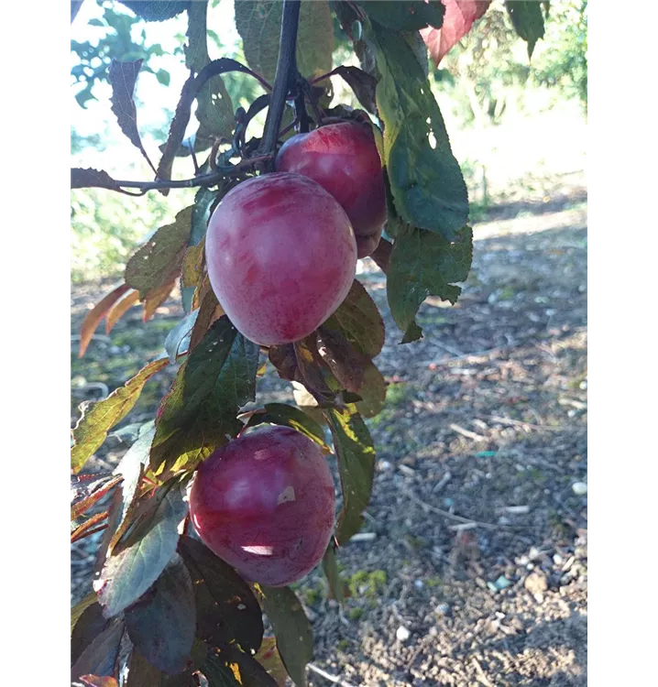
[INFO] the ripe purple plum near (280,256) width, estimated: 5.1 centimeters
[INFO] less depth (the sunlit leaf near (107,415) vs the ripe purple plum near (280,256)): the ripe purple plum
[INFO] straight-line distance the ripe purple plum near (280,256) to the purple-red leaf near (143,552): 11.1 centimeters
